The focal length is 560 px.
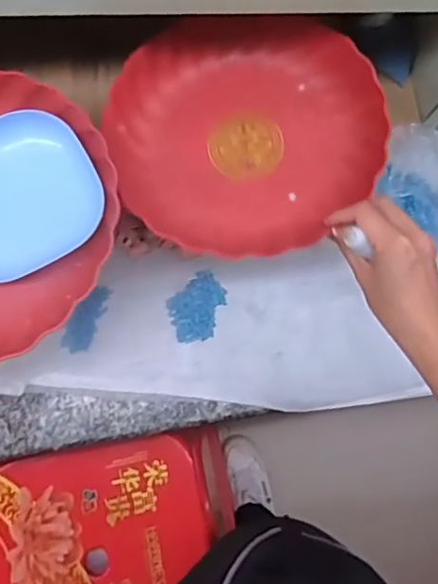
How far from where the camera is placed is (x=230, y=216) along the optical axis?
0.516m

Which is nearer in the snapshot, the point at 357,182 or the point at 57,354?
the point at 357,182

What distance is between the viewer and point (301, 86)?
0.529m

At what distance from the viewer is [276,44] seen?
0.521 m

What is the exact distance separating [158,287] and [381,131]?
0.884 feet

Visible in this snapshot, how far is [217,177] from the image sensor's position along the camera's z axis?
1.725ft

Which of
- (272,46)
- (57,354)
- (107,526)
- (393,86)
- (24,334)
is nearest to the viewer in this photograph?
(24,334)

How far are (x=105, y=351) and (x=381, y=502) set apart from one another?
110.9 centimetres

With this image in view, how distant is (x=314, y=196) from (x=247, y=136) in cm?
8.7

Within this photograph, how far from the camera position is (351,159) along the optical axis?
48.5 cm

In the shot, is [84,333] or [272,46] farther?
[84,333]

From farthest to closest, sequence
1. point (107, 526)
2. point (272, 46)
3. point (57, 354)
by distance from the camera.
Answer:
point (107, 526) > point (57, 354) > point (272, 46)

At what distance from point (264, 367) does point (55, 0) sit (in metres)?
0.415

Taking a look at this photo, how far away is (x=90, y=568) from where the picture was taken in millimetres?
784

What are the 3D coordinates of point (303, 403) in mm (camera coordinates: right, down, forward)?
(83, 106, 584)

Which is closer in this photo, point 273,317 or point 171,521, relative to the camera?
point 273,317

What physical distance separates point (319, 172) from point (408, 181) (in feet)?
0.404

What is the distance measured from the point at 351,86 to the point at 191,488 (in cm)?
57.1

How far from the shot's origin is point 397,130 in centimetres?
55.8

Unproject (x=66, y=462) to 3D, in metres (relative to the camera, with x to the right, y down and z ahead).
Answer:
(-0.207, 0.223, 0.800)

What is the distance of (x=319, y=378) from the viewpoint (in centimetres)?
58.8

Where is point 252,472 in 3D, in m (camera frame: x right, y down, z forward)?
(0.070, 0.370, 1.267)

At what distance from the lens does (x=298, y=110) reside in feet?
1.769
